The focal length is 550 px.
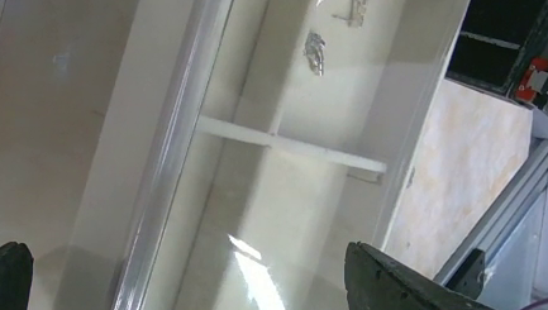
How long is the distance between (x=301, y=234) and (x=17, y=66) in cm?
12.9

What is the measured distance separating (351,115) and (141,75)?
0.398 ft

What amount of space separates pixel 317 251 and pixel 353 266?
95mm

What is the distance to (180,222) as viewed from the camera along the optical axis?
171 mm

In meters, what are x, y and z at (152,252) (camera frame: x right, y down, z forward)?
(-0.029, 0.023, 0.128)

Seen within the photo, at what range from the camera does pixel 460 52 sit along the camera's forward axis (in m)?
0.315

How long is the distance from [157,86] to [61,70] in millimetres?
101

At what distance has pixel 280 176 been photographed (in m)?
0.200

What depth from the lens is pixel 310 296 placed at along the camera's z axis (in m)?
0.244

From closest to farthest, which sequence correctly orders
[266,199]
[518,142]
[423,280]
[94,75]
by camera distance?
[423,280]
[266,199]
[94,75]
[518,142]

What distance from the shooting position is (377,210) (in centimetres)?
24.2

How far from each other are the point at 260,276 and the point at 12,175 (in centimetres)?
10.5

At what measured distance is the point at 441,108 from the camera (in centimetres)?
49.5

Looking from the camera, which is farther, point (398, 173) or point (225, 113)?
point (398, 173)

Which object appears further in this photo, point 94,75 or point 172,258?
point 94,75

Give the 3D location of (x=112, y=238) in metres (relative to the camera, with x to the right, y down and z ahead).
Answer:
(-0.039, 0.020, 0.128)

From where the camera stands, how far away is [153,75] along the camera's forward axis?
13.1 centimetres

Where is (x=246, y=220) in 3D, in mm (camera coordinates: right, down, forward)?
(-10, 22, 181)

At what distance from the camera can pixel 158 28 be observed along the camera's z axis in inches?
5.24

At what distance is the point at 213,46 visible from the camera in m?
0.130

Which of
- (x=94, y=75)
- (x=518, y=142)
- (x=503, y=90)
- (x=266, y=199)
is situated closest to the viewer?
(x=266, y=199)

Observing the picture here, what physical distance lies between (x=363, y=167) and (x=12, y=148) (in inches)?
5.50

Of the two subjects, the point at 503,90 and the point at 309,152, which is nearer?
the point at 309,152
